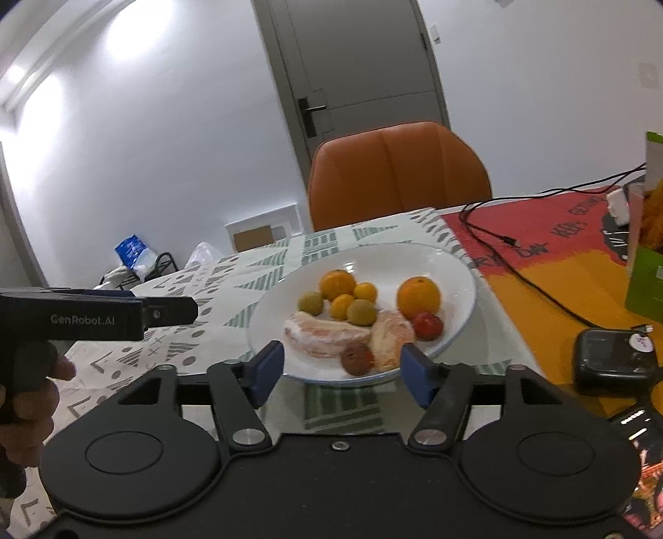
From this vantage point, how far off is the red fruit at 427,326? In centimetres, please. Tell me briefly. Roughly 23.0 cm.
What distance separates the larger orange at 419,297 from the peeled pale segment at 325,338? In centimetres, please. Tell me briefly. About 8.4 cm.
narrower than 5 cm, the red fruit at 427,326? Yes
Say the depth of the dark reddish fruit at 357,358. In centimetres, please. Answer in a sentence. That's 21.9 cm.
